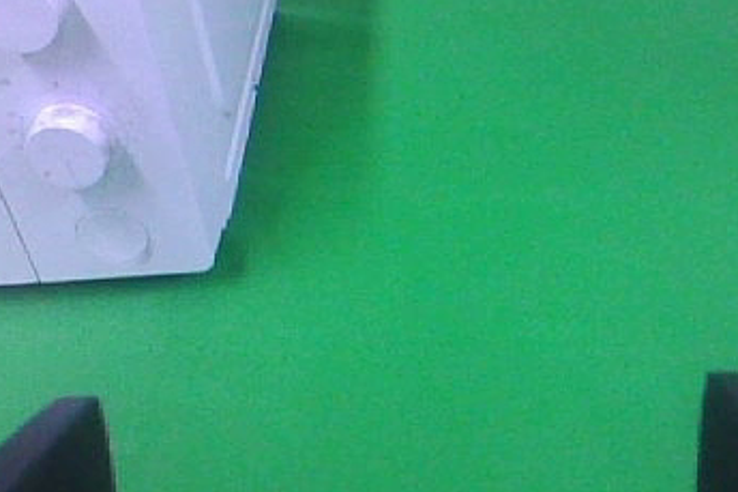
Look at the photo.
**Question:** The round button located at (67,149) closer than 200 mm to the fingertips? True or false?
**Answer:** False

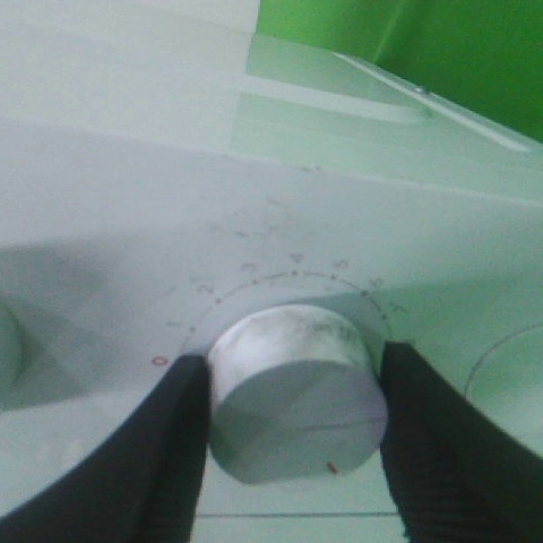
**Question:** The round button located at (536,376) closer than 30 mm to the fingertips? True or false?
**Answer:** False

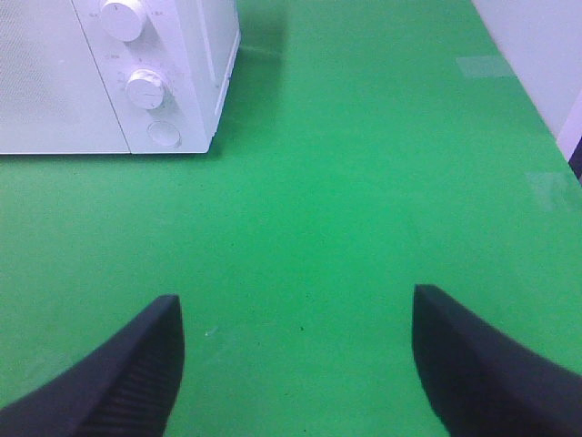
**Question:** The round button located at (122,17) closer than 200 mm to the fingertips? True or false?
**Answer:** False

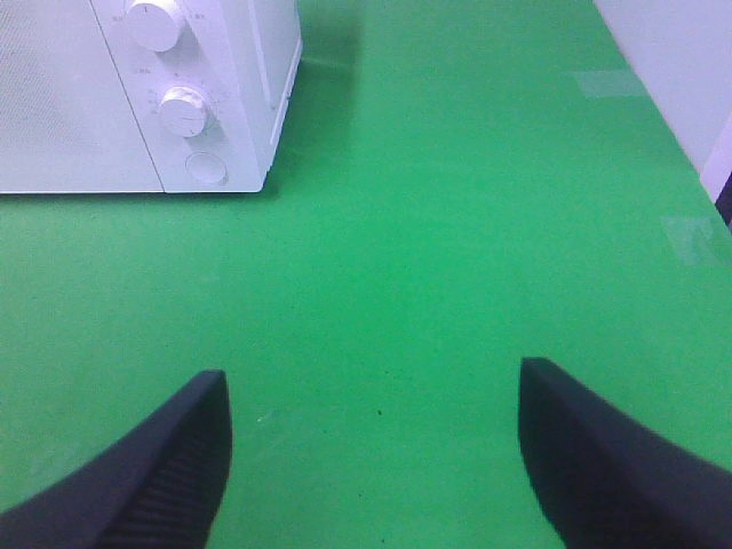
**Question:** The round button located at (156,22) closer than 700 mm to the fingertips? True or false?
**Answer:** True

